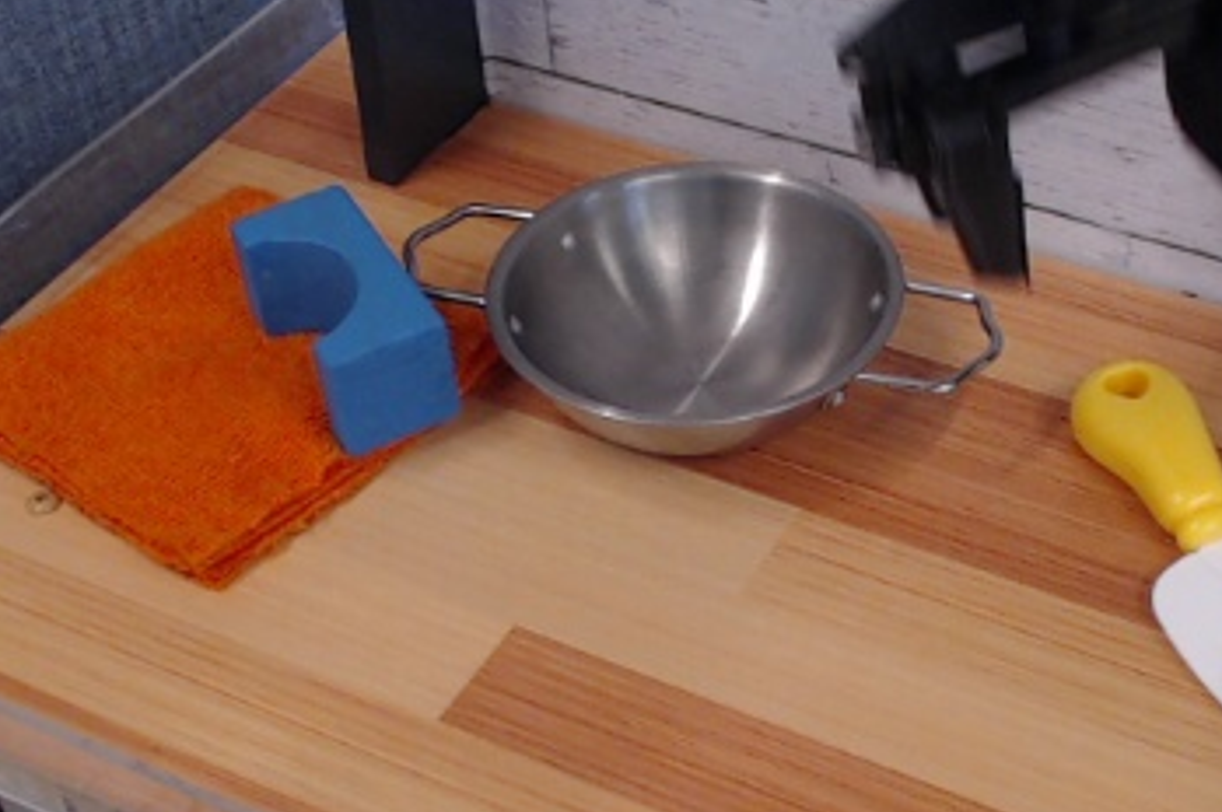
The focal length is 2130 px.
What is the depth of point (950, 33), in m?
0.400
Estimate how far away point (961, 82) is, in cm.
41.0
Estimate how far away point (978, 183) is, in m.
0.418
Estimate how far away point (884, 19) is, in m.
0.406
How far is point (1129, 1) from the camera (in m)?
0.402
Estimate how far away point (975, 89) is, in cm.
41.7
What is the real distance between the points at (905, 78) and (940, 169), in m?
0.019
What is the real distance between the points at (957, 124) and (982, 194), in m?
0.019
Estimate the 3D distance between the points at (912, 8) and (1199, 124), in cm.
8.5
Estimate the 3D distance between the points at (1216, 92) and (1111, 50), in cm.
3.5
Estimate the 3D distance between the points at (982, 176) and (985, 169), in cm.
0.2
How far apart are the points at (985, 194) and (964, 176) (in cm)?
0.8
